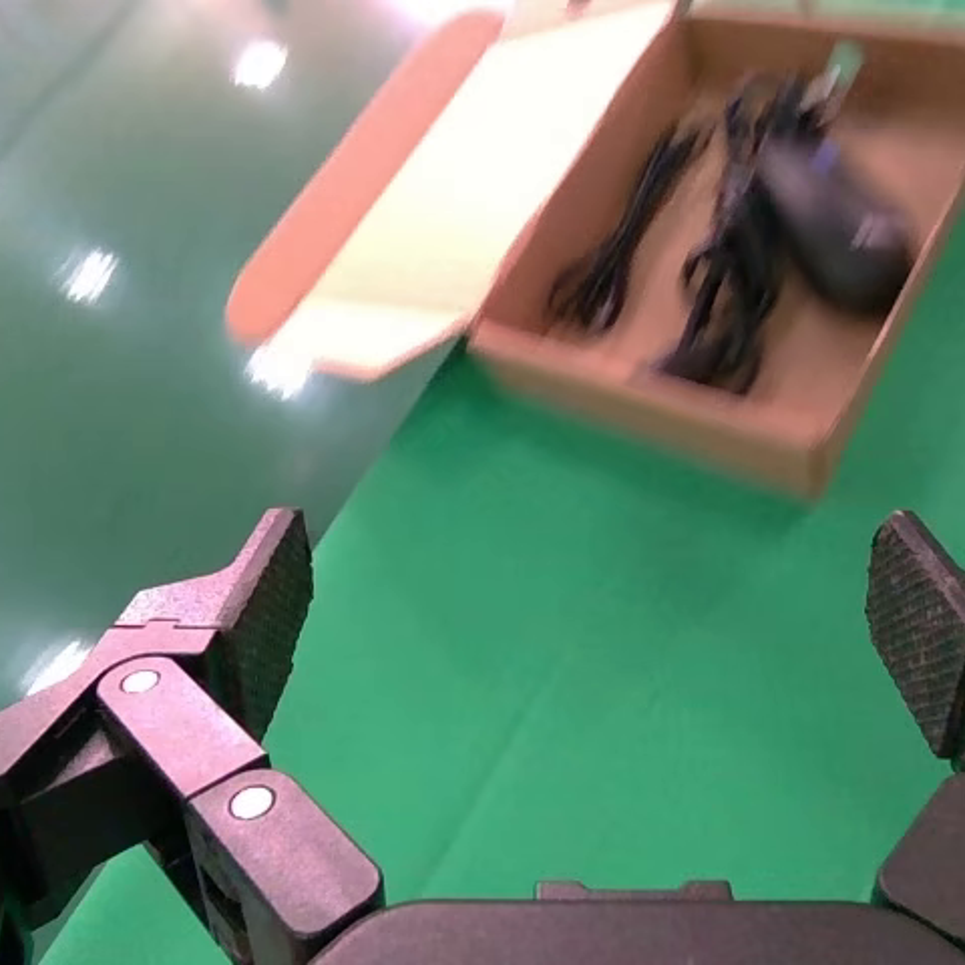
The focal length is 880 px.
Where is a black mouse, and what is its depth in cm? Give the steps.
Position in the image: (845, 230)
Opposite edges: (760, 148), (896, 296)
Size in the image = sqrt((896 - 760)^2 + (296 - 148)^2) = 201 px
Physical size: about 9.8 cm
Depth = focal length * physical size / size in the image = 880 * 9.8 / 201 = 42.9 cm
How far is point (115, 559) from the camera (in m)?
0.530
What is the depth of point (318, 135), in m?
0.630
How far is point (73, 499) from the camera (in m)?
0.560
